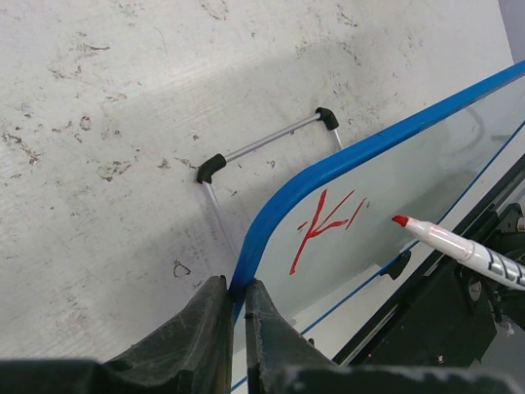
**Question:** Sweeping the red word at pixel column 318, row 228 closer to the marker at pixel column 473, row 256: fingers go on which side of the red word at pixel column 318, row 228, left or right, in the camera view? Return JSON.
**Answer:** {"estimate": "left"}

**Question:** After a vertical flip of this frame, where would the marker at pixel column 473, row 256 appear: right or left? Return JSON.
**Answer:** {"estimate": "right"}

